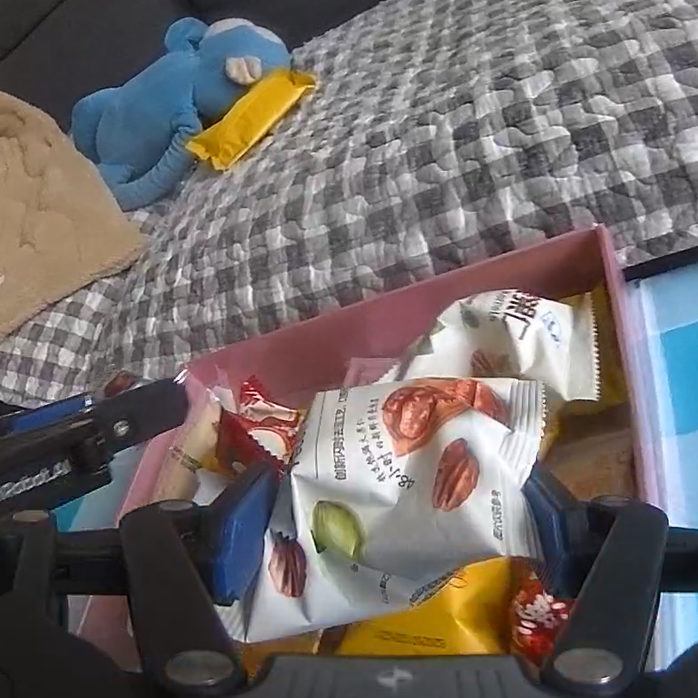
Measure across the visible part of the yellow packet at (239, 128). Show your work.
Physical size ≈ 12.6 cm
Opposite edges: (202, 160), (304, 73)
Size in pixels = √((304 − 202)² + (160 − 73)²) = 134 px
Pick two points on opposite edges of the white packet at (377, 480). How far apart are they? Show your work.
Physical size ≈ 4.7 cm
Opposite edges: (358, 387), (403, 608)
Size in pixels = √((403 − 358)² + (608 − 387)²) = 226 px
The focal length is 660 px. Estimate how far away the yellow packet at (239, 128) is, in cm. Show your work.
Depth = focal length × physical size ÷ size in pixels = 660 × 12.6 ÷ 134 = 62.1 cm
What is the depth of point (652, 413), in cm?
24.6
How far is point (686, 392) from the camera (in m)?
0.246
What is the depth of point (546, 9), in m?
0.411
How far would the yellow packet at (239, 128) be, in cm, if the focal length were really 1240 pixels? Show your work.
Depth = focal length × physical size ÷ size in pixels = 1240 × 12.6 ÷ 134 = 116.6 cm
